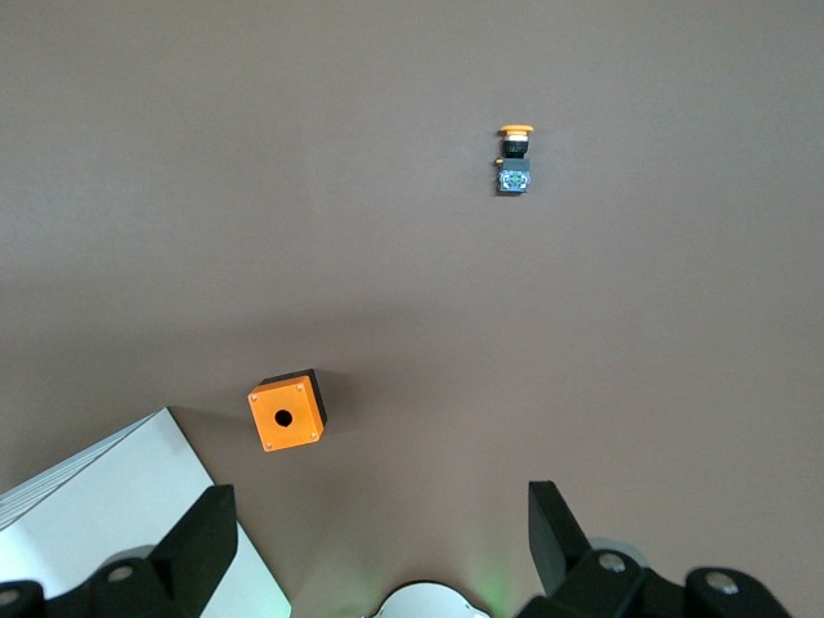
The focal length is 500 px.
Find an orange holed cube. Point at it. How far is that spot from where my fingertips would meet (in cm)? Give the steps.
Where the fingertips would meet: at (382, 492), depth ≈ 16.4 cm
Orange holed cube: at (287, 404), depth ≈ 61.1 cm
Forward = object depth − fingertip depth = 61.1 − 16.4 = 44.7 cm
Right of the fingertips ≈ -14.5 cm
Down from the fingertips ≈ 5.5 cm
Distance = √(forward² + right² + down²) = √(44.7² + (-14.5)² + 5.5²) = 47.3 cm
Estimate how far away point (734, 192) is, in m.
0.616
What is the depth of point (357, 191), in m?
0.625
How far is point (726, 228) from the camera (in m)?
0.625
